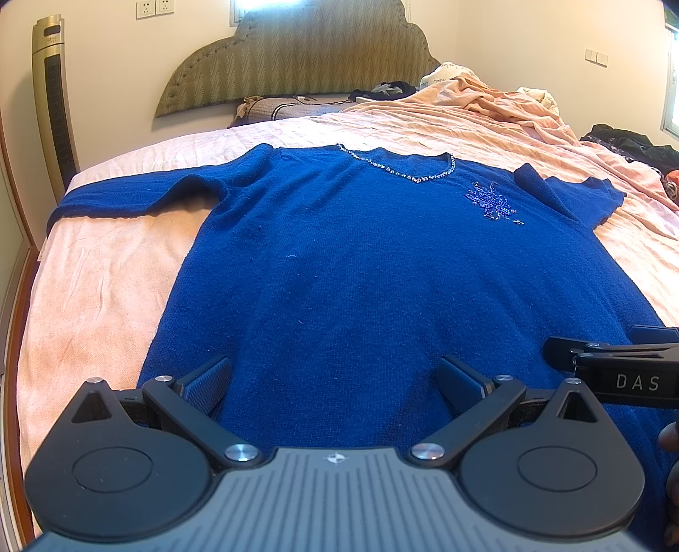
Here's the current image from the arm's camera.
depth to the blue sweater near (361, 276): 7.7 inches.
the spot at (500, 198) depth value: 13.1 inches.
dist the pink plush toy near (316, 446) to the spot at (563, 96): Not in view.
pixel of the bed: (106, 276)
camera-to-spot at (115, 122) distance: 38.3 inches.
